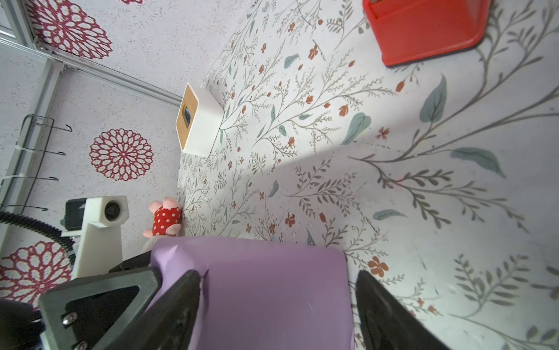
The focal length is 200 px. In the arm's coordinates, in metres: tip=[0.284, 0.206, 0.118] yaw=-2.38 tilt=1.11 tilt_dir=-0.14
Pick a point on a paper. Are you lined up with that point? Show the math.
Paper: at (265, 288)
Where the gripper would land if lowered vertically: (378, 267)
Offset right in the picture ≈ -0.028 m
Offset up in the picture ≈ -0.008 m
Picture right, in the arm's axes = (cos(yaw), sin(yaw)) = (cos(-2.38), sin(-2.38)) = (-0.724, -0.690)
Picture up, in the arm's axes = (-sin(yaw), cos(yaw)) = (0.690, -0.724)
Move = offset right × picture right + offset up × picture up = -0.028 × (-0.724, -0.690) + (-0.008) × (0.690, -0.724) = (0.015, 0.025) m
New position = tip + move = (0.284, 0.206) + (0.015, 0.025) = (0.299, 0.231) m
Length of the move = √(0.015² + 0.025²) = 0.029 m
Lined up (within 0.02 m)? 0.029 ≥ 0.02, so no
